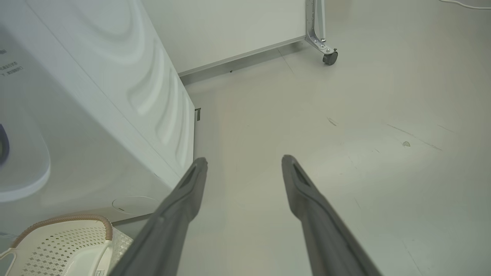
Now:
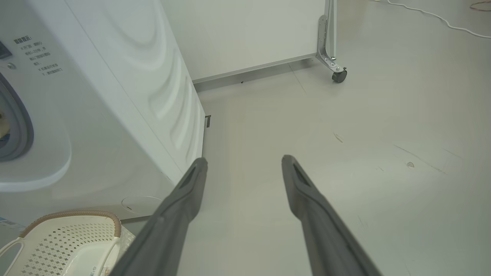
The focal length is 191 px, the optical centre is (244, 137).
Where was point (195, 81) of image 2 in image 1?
[181, 73]
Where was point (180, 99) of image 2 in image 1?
[165, 93]
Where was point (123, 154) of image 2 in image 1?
[105, 155]
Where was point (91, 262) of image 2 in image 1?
[88, 266]
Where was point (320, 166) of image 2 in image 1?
[315, 152]
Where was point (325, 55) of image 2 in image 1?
[314, 37]
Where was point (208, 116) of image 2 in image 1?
[197, 109]
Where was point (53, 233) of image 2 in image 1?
[46, 240]
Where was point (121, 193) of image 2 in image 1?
[110, 195]
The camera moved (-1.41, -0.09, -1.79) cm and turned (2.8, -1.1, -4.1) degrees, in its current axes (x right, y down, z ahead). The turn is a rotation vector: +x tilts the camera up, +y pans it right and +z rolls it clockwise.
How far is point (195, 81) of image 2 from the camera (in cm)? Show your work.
Match in image 1: (181, 73)
Lens distortion: small
Without the rotation = (181, 73) rotated by (-2.8, 1.1, 4.1) degrees = (190, 79)
Parallax in x = 190 - 195 = -5 px, too small to triangulate
Depth by eye ≈ 91.3 cm
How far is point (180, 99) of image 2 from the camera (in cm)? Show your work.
Match in image 1: (165, 93)
Lens distortion: small
Without the rotation = (165, 93) rotated by (-2.8, 1.1, 4.1) degrees = (173, 98)
Parallax in x = 173 - 180 = -7 px, too small to triangulate
Depth by eye ≈ 54.0 cm
